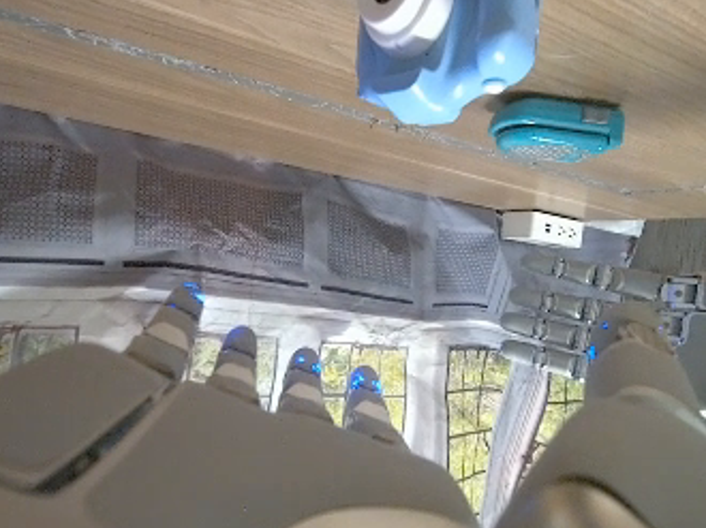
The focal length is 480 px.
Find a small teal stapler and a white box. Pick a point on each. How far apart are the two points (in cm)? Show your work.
Small teal stapler: pixel (559, 122), depth ≈ 32.4 cm
White box: pixel (553, 229), depth ≈ 84.9 cm
Gap in the image plane ≈ 21.0 cm
Depth gap = 84.9 − 32.4 = 52.5 cm
Distance = √(gap in the image plane² + depth gap²) = √(21.0² + 52.5²) = 56.5 cm
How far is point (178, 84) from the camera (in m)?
0.383
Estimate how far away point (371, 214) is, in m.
0.723
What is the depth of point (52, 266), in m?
0.503
